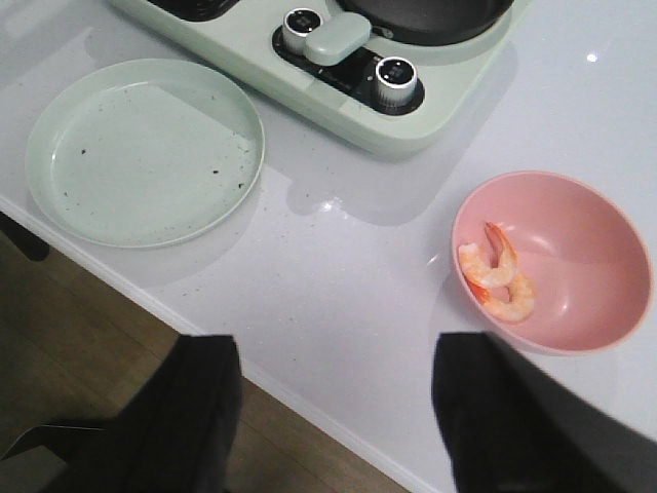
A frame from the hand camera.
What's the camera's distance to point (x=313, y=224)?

The camera sees point (x=313, y=224) at a depth of 0.408 meters.

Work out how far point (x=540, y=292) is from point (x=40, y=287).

The segment joining point (x=540, y=292) and point (x=40, y=287) has a length of 1.195 meters.

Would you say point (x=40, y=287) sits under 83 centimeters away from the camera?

nope

